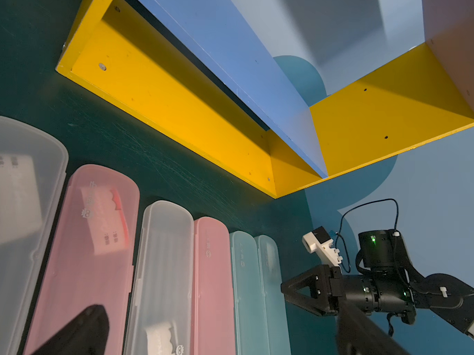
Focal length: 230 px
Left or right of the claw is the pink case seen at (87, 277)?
left
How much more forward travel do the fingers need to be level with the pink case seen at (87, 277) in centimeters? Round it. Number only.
9
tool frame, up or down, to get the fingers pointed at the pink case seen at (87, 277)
down
